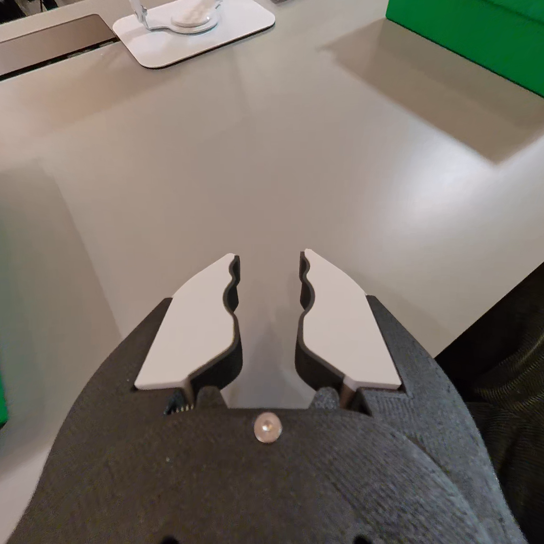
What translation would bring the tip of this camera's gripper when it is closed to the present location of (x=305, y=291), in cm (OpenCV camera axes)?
(1.6, 1.9, -4.0)

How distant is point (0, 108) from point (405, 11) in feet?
1.874

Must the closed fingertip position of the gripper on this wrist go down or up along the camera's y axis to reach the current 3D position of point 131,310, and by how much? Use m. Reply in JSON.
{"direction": "down", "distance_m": 0.042}

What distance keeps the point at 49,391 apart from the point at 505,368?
0.408 metres

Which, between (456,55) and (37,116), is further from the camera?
(456,55)

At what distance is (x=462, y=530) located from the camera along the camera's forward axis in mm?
37

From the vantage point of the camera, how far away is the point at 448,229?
0.682ft

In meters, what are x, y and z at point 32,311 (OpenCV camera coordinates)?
(-0.198, 0.033, 0.188)

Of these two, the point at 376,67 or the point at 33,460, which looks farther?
the point at 376,67

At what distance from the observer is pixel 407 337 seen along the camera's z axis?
75 millimetres

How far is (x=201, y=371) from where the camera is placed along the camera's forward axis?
6.5 cm

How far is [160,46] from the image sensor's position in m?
0.338

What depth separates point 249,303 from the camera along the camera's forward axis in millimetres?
186

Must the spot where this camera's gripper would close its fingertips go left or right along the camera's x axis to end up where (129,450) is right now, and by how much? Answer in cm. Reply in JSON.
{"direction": "left", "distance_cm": 2.8}

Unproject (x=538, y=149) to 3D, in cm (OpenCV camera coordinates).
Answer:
(28.2, -12.9, 24.2)

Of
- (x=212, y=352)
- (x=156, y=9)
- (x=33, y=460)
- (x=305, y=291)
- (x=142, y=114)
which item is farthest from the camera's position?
(x=156, y=9)

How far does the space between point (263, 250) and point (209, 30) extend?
0.393 metres

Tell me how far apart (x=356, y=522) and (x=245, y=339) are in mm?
142

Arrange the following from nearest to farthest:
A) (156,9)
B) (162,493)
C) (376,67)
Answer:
(162,493) → (376,67) → (156,9)

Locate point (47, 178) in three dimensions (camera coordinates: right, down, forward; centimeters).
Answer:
(-24.2, -10.1, 24.6)

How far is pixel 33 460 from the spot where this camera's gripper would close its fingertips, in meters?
0.204

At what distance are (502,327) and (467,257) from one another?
4.83 inches

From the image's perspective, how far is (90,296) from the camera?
0.631ft

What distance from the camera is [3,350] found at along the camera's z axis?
17.6 cm

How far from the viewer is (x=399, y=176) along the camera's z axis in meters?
0.234

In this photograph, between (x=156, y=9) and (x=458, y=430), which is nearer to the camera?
(x=458, y=430)

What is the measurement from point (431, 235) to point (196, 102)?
312mm
